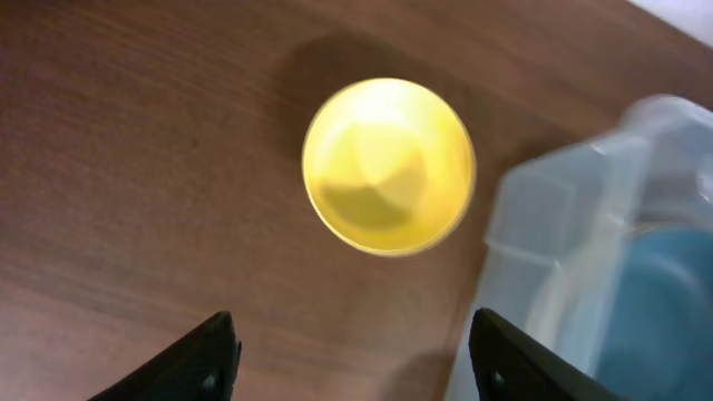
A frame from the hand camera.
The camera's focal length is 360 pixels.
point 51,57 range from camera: 24.6 cm
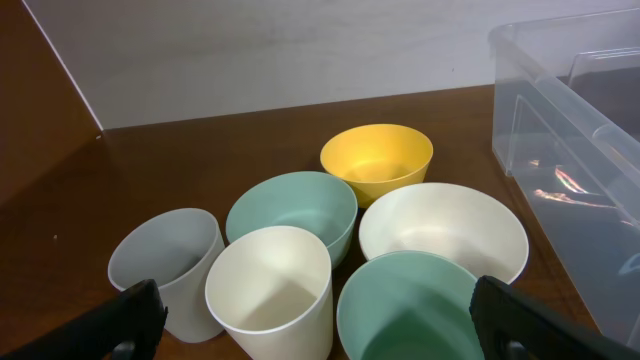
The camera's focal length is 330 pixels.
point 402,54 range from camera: 54.1 cm
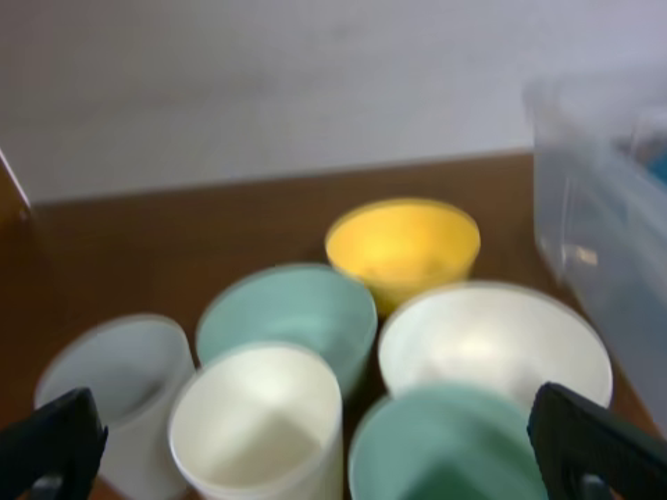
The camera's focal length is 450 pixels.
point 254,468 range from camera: 23.5 cm
